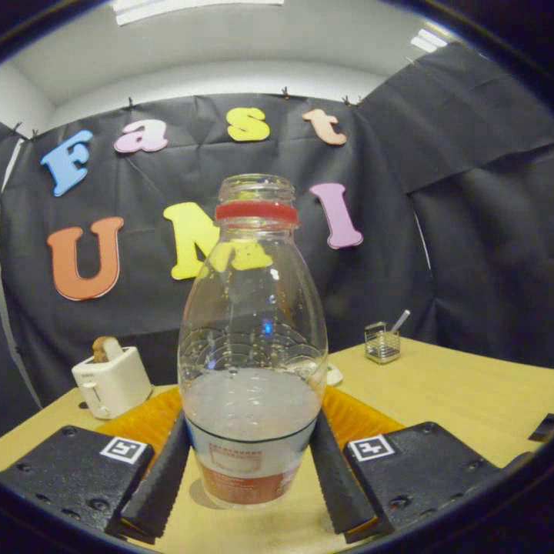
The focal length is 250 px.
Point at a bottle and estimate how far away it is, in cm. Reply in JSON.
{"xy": [252, 332], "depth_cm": 8.2}
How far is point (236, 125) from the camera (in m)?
0.862
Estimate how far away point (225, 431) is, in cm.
7.8
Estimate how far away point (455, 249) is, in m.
0.759
